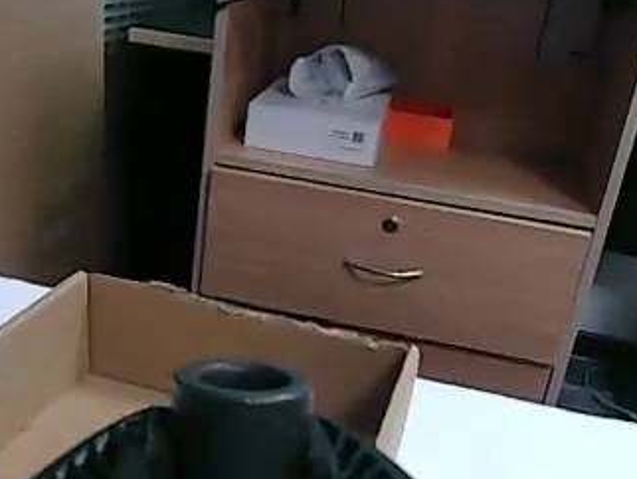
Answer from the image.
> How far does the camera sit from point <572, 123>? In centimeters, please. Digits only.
137.3
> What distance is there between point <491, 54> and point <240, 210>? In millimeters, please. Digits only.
456
